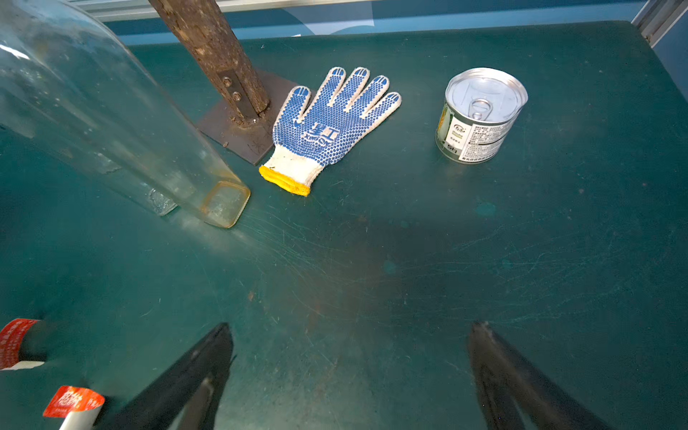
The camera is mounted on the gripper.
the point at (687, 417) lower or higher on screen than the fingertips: lower
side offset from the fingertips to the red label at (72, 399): 23.7 cm left
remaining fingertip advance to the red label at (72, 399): 5.1 cm
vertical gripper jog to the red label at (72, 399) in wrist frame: 15.0 cm down
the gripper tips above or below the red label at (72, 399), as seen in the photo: above
